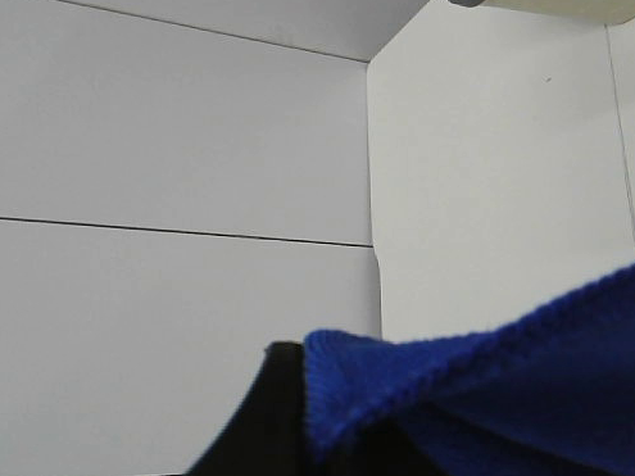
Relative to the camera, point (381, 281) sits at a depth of 47.7 in.
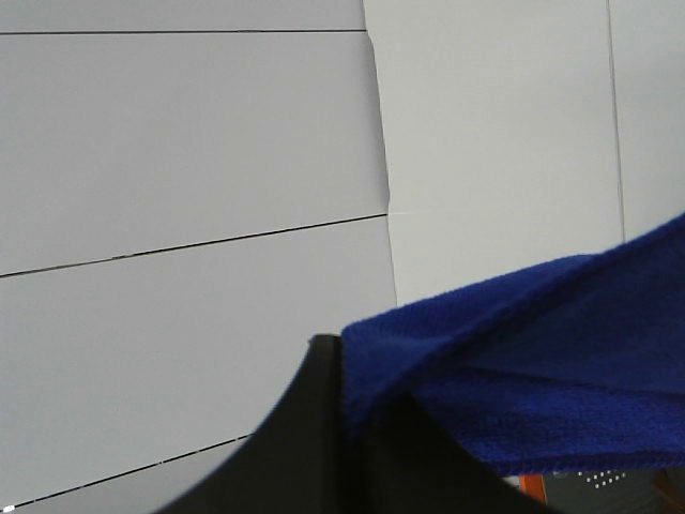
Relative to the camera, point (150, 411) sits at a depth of 37.9 in.
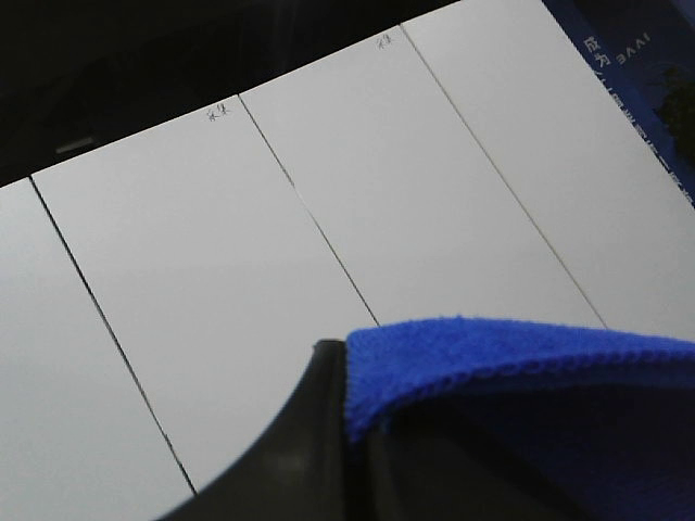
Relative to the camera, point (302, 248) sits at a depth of 37.8 in.
